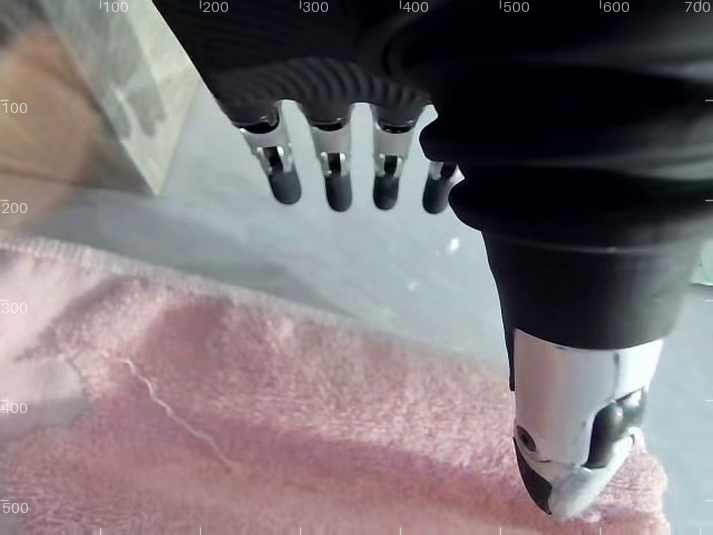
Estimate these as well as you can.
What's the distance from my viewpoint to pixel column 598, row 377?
roughly 6.2 centimeters
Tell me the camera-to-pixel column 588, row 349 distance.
roughly 6.1 centimeters
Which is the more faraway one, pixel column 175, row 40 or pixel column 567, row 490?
pixel column 175, row 40
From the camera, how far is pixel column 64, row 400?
roughly 10.8 centimeters
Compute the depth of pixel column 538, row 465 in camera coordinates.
roughly 7.6 centimeters
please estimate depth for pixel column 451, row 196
roughly 6.8 centimeters
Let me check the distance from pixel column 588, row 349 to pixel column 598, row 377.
roughly 0.6 centimeters
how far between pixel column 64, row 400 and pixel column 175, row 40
roughly 15.4 centimeters
